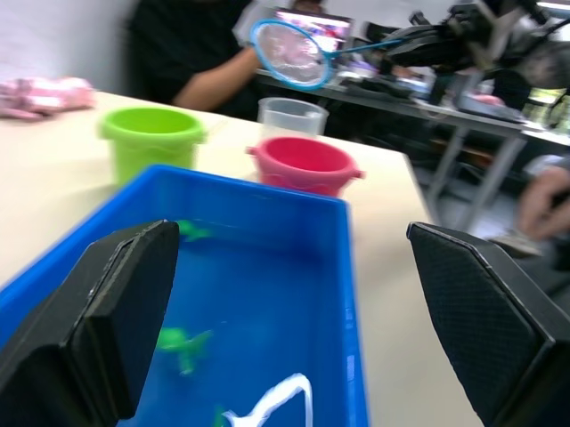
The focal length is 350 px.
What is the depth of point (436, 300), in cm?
8.6
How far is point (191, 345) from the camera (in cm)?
23.5
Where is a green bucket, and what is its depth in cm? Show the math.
Location: (147, 135)
Edges: (113, 148), (202, 126)
Size in the image = √((202 - 113)² + (148 - 126)²) = 92 px
Actual size ≈ 10.2 cm
Depth = focal length × actual size / size in the image = 350 × 10.2 / 92 = 38.8 cm
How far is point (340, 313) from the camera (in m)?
0.216
